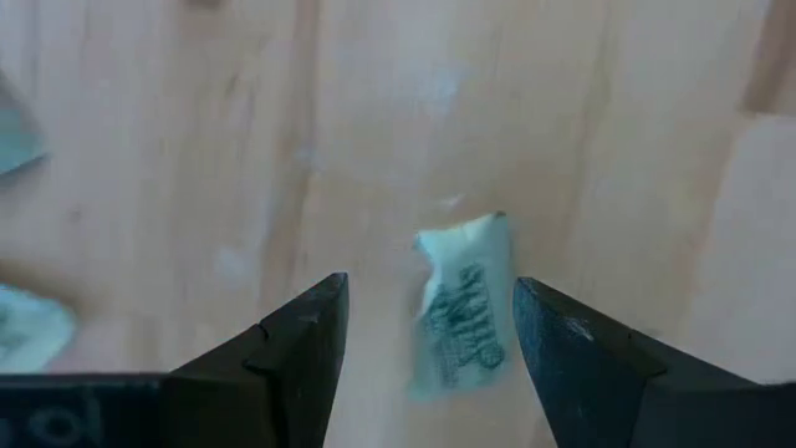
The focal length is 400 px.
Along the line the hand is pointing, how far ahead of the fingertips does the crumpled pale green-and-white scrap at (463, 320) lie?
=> 9 millimetres
